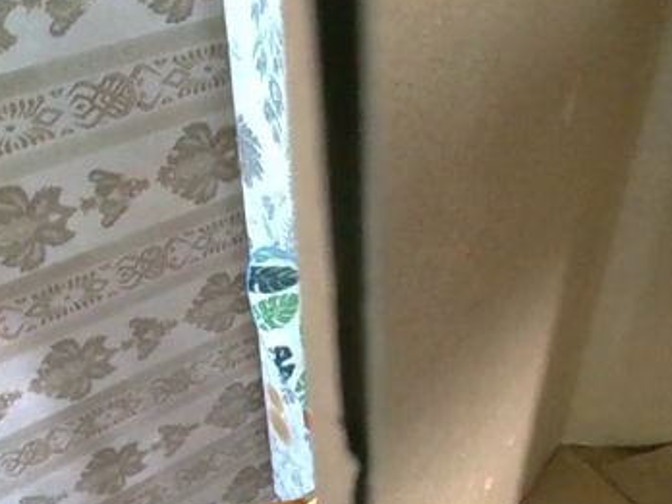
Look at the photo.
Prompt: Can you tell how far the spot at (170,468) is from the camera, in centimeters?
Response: 73.8 cm

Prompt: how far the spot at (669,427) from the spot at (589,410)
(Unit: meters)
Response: 0.034 m

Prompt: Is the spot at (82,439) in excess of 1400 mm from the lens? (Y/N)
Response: N

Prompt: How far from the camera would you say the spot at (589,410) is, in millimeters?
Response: 274 mm

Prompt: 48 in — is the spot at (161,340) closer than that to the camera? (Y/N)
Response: Y

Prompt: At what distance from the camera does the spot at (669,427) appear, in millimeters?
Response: 281 mm

